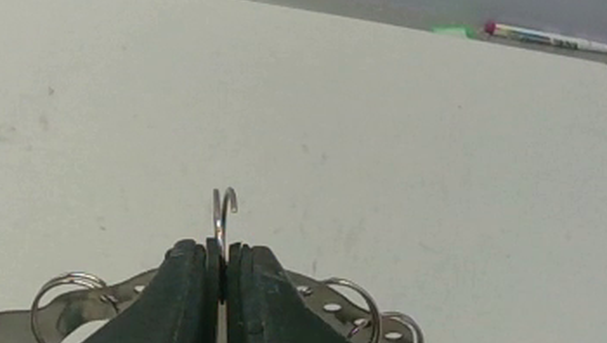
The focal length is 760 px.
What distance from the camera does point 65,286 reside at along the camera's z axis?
49.2cm

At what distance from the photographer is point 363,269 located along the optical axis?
0.543 m

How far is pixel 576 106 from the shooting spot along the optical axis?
68.8 centimetres

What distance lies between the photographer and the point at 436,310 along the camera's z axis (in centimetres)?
53.4

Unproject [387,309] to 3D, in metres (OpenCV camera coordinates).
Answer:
(0.056, 0.094, 0.525)

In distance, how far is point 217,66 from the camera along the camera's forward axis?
64.4cm

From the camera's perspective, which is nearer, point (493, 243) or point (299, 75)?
point (493, 243)

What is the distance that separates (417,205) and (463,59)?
0.183 metres

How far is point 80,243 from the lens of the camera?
0.515 m

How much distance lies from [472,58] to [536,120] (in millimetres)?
84

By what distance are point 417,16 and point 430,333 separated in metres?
0.342

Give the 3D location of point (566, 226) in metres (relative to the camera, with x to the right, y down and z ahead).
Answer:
(0.201, 0.042, 0.600)

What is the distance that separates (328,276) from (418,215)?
93 mm

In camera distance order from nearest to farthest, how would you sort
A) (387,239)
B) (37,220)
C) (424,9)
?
1. (37,220)
2. (387,239)
3. (424,9)

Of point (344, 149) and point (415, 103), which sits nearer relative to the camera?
point (344, 149)

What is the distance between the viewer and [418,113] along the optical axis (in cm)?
65.1

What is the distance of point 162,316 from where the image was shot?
4.03 inches
